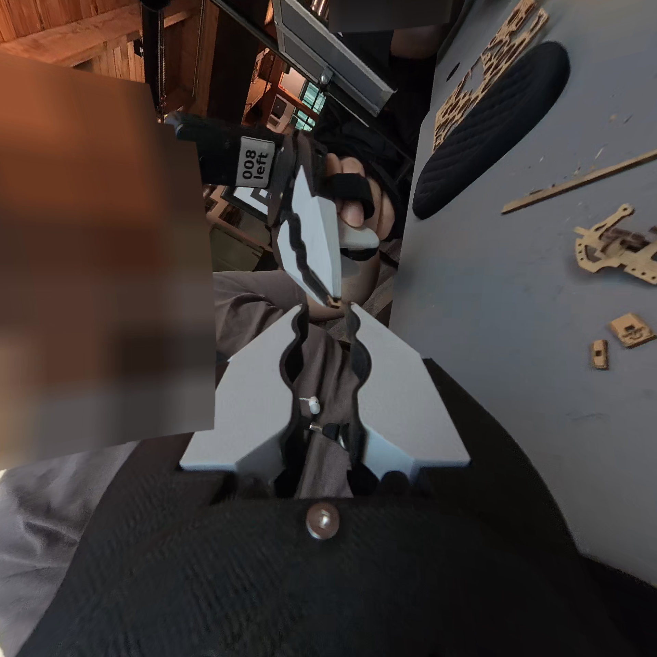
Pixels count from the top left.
Question: What depth does the camera see the long wooden strip at (x=581, y=182) at?
[A] 0.180 meters [B] 0.092 meters
Answer: [A] 0.180 meters

Question: What depth does the camera see the cut-out wooden sheet at (x=487, y=60) at?
[A] 0.415 meters [B] 0.899 meters
Answer: [A] 0.415 meters

Question: What depth does the camera see the table at (x=498, y=320) at?
[A] 0.847 meters [B] 0.405 meters [C] 0.093 meters [D] 0.194 meters
Answer: [D] 0.194 meters

Question: What depth does the camera see pixel (x=464, y=307) at?
[A] 0.147 meters [B] 0.061 meters [C] 0.228 meters [D] 0.094 meters
Answer: [C] 0.228 meters

Question: What depth does the camera see pixel (x=217, y=75) at?
[A] 4.549 meters [B] 7.504 meters
Answer: [A] 4.549 meters

Question: What depth does the camera see pixel (x=348, y=359) at?
[A] 0.240 meters [B] 0.400 meters
Answer: [B] 0.400 meters

